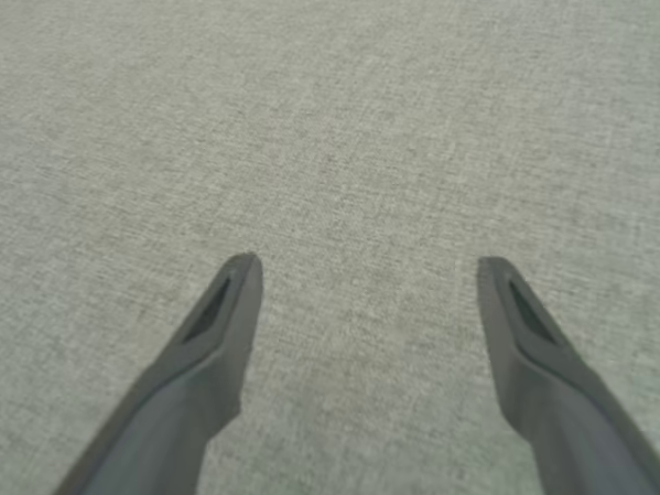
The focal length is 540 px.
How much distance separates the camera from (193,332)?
8.8 cm

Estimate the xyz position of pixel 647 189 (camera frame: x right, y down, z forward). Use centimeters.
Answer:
(8.3, -1.5, 13.9)

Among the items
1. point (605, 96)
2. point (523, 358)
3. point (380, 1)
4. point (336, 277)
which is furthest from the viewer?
point (380, 1)

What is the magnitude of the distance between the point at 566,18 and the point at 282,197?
0.134 m

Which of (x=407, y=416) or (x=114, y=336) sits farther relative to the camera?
(x=114, y=336)

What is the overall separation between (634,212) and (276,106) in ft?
0.384

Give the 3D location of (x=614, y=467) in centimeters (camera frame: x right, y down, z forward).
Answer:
(3.5, 2.7, 6.6)

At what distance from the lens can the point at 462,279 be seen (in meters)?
0.131

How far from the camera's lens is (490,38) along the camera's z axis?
0.649 feet

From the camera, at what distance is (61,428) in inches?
4.99

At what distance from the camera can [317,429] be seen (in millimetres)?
115

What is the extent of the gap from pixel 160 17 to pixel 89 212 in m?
0.126

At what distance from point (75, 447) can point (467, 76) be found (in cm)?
15.7

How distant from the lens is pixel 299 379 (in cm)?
12.3

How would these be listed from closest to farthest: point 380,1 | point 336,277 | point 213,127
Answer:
point 336,277 < point 213,127 < point 380,1

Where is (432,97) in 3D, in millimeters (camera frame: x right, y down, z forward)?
(34, -50, 178)

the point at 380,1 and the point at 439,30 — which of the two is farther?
the point at 380,1

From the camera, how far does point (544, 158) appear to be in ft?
0.498

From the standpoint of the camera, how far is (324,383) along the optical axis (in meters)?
0.121

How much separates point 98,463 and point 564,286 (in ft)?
0.335

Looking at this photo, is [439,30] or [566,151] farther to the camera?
[439,30]

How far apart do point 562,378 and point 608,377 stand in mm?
42

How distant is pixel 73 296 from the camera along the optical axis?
150mm
